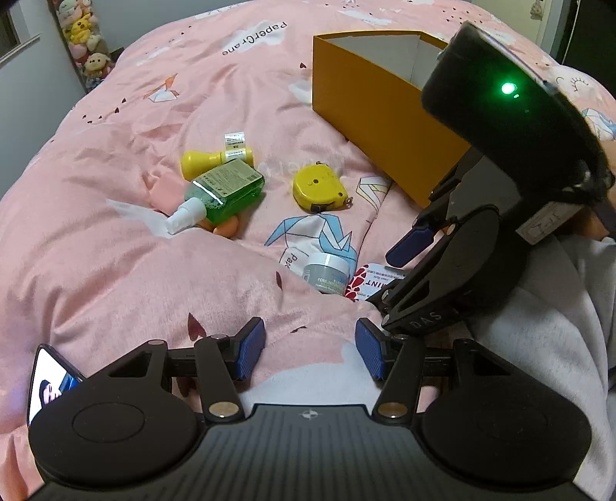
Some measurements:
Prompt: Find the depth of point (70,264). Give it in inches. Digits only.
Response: 5.4

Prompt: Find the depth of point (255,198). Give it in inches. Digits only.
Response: 11.4

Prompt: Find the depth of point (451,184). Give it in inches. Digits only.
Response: 6.8

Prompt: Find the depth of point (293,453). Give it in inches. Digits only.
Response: 1.9

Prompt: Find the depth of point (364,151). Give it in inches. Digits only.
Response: 12.7

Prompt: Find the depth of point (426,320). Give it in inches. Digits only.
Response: 4.4

